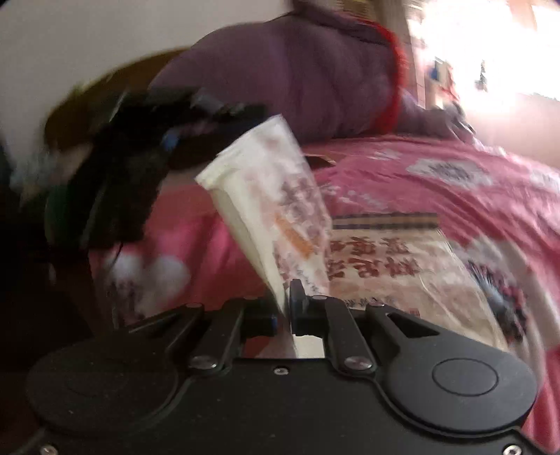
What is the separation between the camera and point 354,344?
0.212ft

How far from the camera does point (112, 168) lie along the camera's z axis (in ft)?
0.707

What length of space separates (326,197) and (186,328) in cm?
38.5

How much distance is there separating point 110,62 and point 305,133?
155.2 cm

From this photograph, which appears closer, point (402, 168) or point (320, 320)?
point (320, 320)

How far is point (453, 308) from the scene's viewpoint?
0.666 feet

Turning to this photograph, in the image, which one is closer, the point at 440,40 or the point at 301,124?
the point at 301,124

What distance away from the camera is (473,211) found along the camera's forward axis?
0.360 meters

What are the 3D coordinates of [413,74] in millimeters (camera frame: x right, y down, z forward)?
(1163, -1348, 1810)

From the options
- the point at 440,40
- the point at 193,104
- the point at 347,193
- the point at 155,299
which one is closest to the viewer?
the point at 193,104

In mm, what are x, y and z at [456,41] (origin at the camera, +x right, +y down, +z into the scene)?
(1928, -2048, 1830)

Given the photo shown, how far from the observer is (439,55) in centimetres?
211.4

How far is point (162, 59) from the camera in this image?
51.81 inches

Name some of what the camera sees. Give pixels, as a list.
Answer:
- shopping bag (280, 196)

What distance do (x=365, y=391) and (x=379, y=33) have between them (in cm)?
103.1

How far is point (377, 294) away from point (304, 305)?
0.158m

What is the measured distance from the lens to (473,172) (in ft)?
1.806

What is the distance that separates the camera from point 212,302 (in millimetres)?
250
